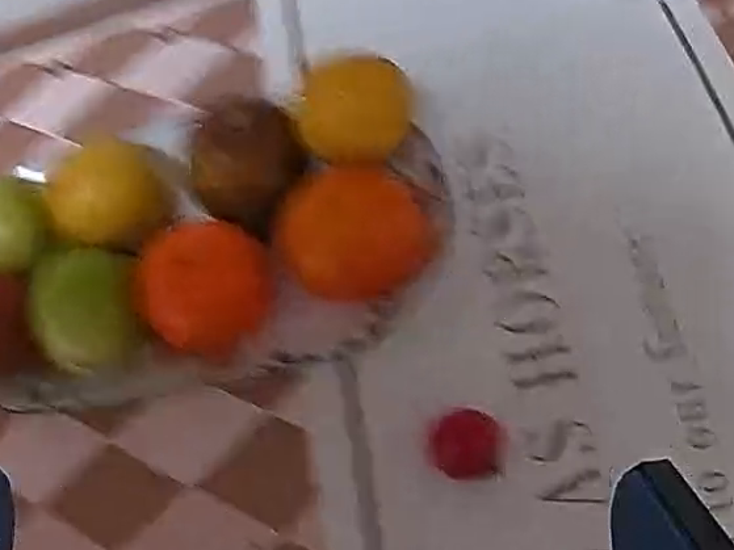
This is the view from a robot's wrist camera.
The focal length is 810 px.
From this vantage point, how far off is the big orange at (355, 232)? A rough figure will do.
Approximately 36 centimeters.
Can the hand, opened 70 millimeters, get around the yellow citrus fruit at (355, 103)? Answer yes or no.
yes
